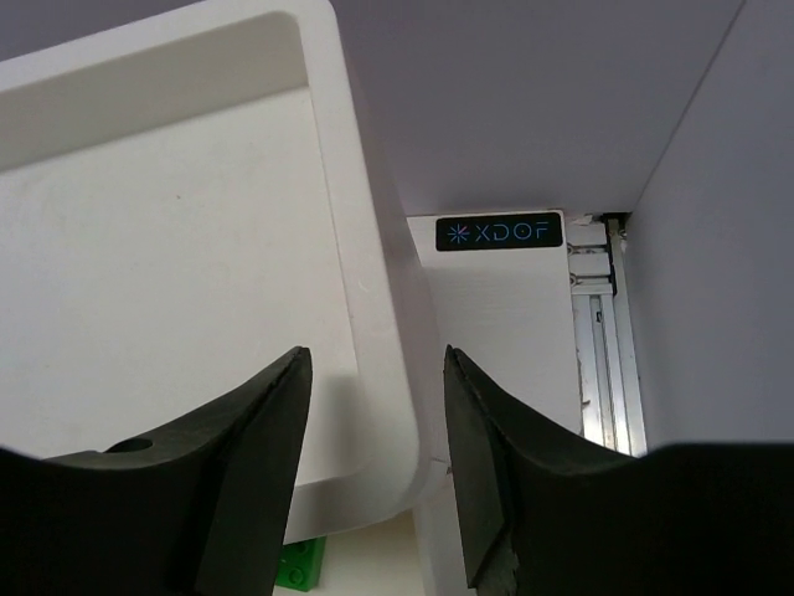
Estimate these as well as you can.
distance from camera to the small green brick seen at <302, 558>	10.9 inches
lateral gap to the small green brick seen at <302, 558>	left 1.9 inches
